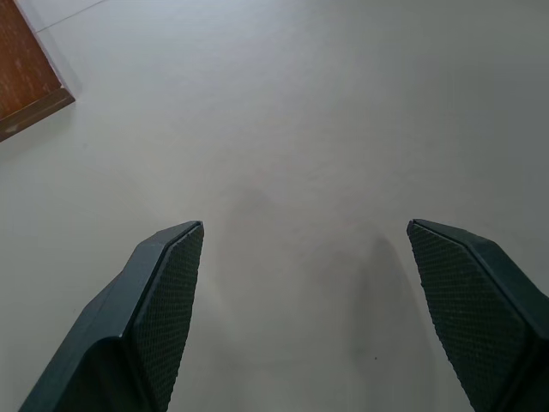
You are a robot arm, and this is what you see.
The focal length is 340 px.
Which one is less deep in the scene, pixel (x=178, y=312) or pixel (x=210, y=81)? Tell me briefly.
That's pixel (x=178, y=312).
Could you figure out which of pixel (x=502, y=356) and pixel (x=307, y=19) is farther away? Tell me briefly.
I'd go with pixel (x=307, y=19).
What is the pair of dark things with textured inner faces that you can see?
My gripper's fingers
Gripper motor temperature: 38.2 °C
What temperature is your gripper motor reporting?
38.2 °C
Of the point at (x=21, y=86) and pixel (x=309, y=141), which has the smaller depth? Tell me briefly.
The nearer one is pixel (x=309, y=141).
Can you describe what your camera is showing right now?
I'm looking at a mostly bare, pale grey surface with soft shadows and reflections on it. My two dark gripper fingers reach in from the lower left and lower right, with nothing between them. A reddish-brown wooden object with a darker edge is partly visible in the upper left corner.
